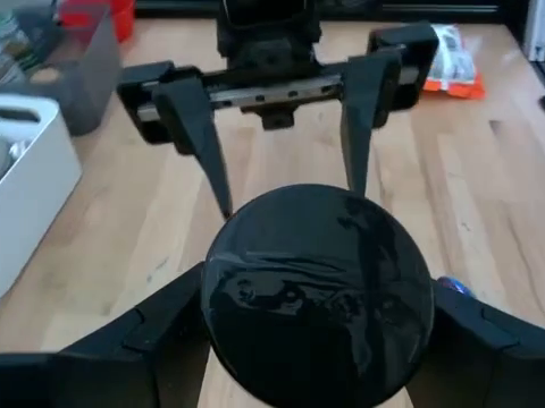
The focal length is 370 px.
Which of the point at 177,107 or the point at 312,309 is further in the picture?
the point at 177,107

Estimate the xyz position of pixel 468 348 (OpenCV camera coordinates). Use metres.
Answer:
(0.034, 0.026, 0.065)

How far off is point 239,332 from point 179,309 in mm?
13

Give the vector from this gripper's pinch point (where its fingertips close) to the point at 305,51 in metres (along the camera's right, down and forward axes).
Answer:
(0.013, -0.107, 0.099)

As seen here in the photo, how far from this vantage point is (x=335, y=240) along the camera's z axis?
7.8 centimetres

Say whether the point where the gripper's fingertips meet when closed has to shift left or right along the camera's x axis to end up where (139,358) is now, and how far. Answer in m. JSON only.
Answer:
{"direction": "left", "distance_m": 0.026}

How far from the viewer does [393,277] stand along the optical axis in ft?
0.243

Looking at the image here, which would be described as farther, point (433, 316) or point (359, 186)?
point (359, 186)

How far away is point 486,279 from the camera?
0.321 meters

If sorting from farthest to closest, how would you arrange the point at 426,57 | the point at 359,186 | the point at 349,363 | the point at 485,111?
1. the point at 485,111
2. the point at 426,57
3. the point at 359,186
4. the point at 349,363

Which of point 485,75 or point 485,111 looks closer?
point 485,111

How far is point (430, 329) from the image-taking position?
2.76 inches

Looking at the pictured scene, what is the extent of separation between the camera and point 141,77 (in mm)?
199

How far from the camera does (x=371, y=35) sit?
208 mm

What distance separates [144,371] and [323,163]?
37.0 cm

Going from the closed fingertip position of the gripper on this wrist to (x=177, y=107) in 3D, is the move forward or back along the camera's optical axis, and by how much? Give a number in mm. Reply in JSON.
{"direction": "forward", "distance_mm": 83}

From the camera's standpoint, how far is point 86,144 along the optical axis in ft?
1.431

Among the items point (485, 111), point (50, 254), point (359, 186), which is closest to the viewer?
point (359, 186)

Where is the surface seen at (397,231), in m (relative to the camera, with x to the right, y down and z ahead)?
(0.026, 0.006, 0.079)

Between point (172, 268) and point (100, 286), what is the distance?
6.4 centimetres

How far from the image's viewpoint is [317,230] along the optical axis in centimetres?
7.9

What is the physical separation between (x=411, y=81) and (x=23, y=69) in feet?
1.437

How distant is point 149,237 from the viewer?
13.79 inches

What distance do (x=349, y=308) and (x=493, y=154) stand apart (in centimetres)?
42.2

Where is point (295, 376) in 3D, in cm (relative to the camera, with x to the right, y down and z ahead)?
(0.4, 3.2, 6.7)

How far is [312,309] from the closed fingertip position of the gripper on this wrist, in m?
0.038

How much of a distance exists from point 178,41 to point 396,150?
1.287 feet
